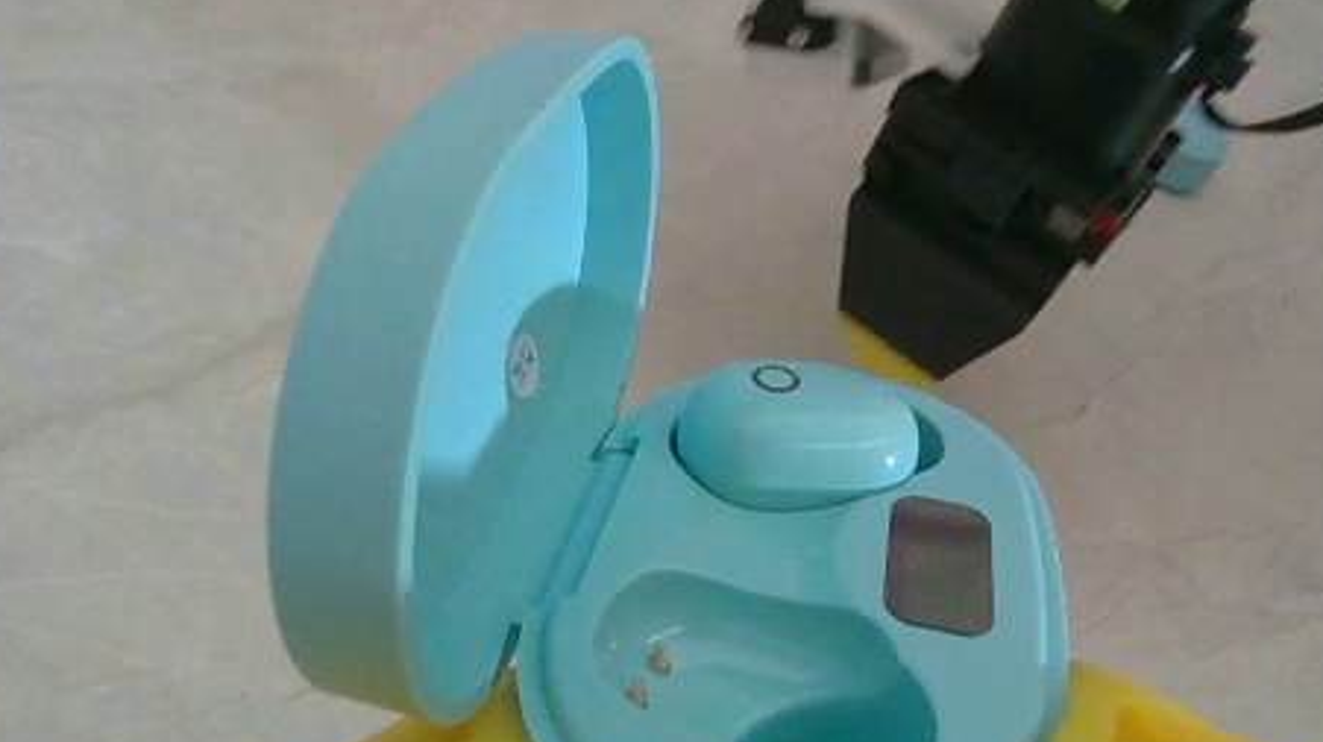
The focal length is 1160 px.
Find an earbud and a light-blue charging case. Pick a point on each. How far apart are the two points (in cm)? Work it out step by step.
Earbud: pixel (775, 435), depth ≈ 9.5 cm
Light-blue charging case: pixel (787, 676), depth ≈ 8.4 cm
Gap in the image plane ≈ 1.6 cm
Depth gap = 9.5 - 8.4 = 1.1 cm
Distance = sqrt(gap in the image plane^2 + depth gap^2) = sqrt(1.6^2 + 1.1^2) = 1.9 cm
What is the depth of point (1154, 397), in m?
0.44
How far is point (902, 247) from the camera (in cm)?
31.3
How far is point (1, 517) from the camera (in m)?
0.30
